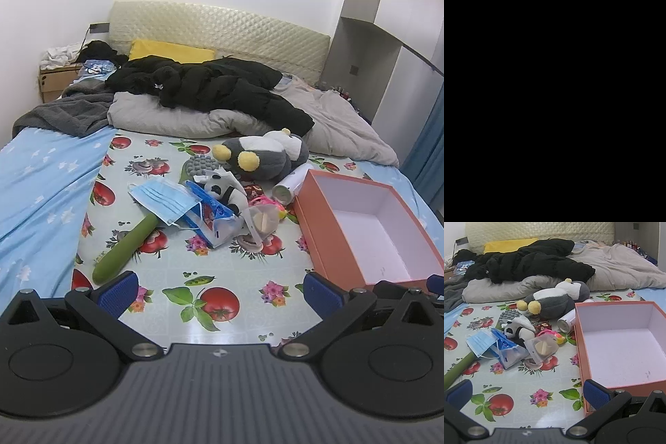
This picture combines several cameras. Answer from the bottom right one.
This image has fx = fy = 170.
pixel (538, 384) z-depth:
17.9 inches
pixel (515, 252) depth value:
37.4 inches
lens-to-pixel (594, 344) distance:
22.3 inches
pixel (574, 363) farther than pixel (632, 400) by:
16.7 inches
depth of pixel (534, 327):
24.8 inches
